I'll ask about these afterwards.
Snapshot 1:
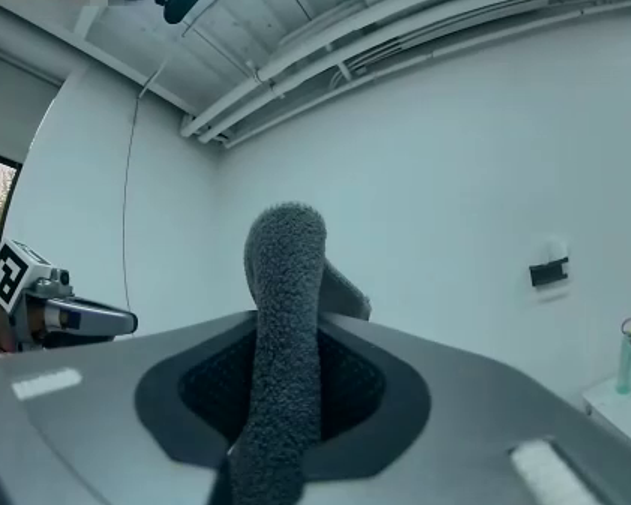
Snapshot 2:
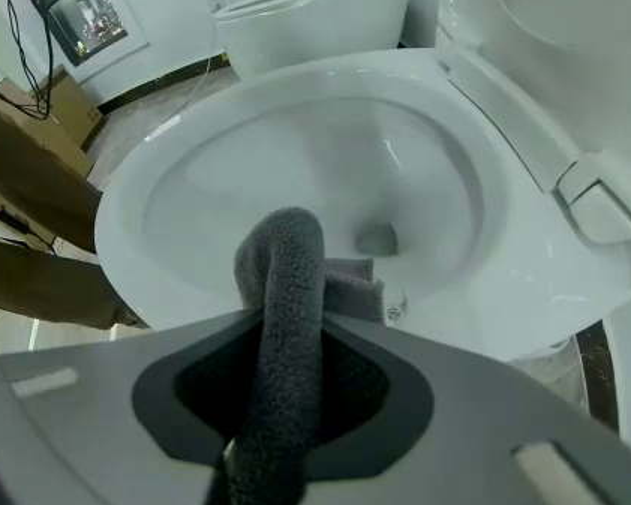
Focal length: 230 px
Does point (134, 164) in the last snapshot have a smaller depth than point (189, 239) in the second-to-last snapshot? Yes.
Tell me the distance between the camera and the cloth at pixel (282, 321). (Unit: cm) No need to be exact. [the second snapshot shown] 9 centimeters.
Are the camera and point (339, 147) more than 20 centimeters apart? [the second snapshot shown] Yes.
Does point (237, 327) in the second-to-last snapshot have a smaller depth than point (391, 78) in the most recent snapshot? Yes.
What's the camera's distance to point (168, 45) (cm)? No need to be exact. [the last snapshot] 85 centimeters.
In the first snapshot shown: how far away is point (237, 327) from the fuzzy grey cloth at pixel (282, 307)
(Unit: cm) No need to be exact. 2 centimeters.
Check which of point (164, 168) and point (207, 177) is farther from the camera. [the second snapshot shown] Point (207, 177).
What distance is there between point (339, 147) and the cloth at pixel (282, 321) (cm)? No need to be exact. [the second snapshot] 29 centimeters.
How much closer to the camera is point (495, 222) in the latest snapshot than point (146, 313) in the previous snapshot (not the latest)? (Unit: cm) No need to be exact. 121 centimeters.
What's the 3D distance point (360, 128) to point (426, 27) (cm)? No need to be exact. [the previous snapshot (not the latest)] 83 centimeters.
